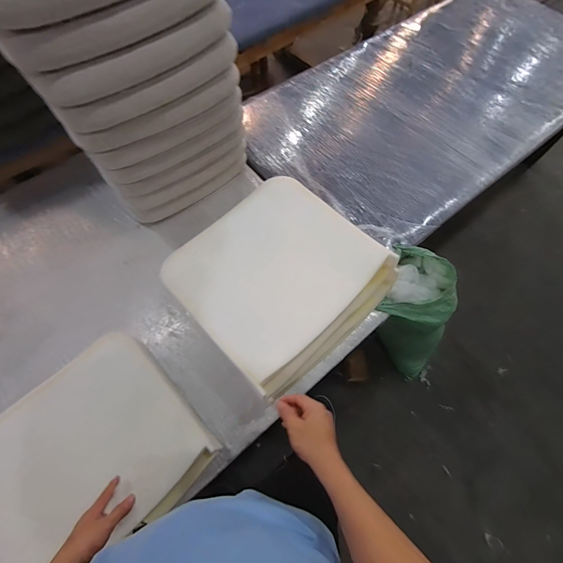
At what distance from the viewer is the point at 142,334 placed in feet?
2.851

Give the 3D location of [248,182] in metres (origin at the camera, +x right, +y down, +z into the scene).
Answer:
(-0.119, -0.358, 1.107)

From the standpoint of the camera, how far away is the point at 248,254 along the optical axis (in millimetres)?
832

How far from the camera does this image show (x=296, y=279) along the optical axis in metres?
0.839

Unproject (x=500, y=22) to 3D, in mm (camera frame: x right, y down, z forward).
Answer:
(1078, -1273, 1496)

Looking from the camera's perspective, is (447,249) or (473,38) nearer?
(473,38)

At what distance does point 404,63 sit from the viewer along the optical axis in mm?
1437

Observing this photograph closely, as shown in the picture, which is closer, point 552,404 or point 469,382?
point 552,404

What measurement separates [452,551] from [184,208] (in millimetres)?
1564

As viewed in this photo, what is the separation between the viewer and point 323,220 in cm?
81.9

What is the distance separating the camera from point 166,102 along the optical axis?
72.1cm

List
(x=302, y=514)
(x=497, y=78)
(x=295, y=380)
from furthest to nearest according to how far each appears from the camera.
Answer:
(x=497, y=78)
(x=295, y=380)
(x=302, y=514)

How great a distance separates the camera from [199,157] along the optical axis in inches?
36.13

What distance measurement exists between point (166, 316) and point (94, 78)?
579mm

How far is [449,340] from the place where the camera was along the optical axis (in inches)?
65.48

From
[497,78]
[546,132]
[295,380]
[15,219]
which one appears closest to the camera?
[295,380]

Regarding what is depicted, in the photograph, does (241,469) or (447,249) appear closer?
(241,469)

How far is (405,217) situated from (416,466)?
39.99 inches

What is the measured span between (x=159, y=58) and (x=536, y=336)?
1.750 m

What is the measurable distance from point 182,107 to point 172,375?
2.271ft

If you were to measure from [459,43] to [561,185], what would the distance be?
1062mm

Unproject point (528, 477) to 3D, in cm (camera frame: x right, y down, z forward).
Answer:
(97.3, 77.0, 119.8)

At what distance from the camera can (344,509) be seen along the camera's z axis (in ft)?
1.370
